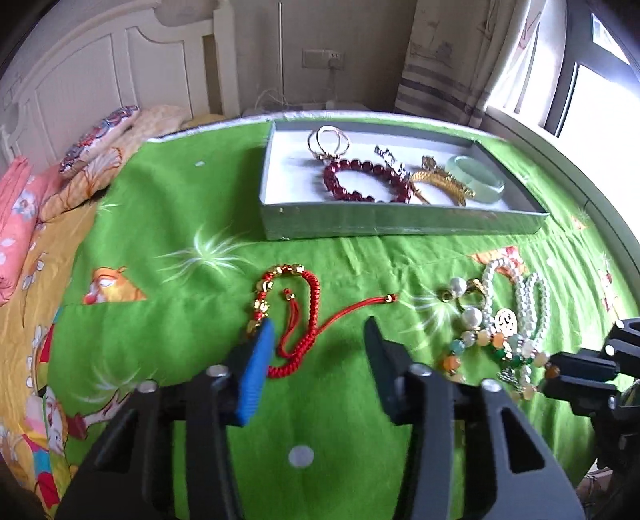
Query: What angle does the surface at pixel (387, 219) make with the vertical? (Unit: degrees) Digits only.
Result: 2
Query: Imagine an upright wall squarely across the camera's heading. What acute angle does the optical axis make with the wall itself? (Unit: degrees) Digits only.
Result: 39
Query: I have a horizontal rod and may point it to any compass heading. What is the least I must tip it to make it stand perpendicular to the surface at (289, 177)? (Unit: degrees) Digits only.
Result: 88
